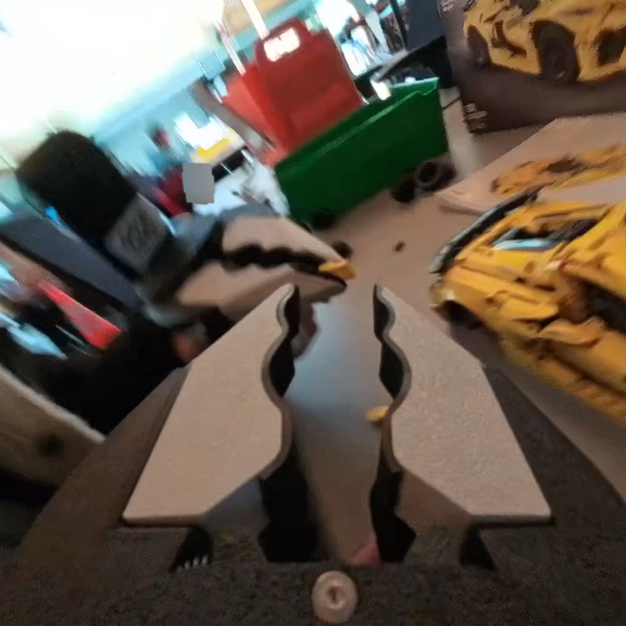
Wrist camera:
What is the depth value of pixel x=256, y=200?

About 1140 millimetres.

Looking at this photo, what's the depth of pixel x=230, y=167?

About 3238 millimetres.

Is pixel x=540, y=428 or is pixel x=314, y=123 the farther one from the camera?

Pixel x=314, y=123.

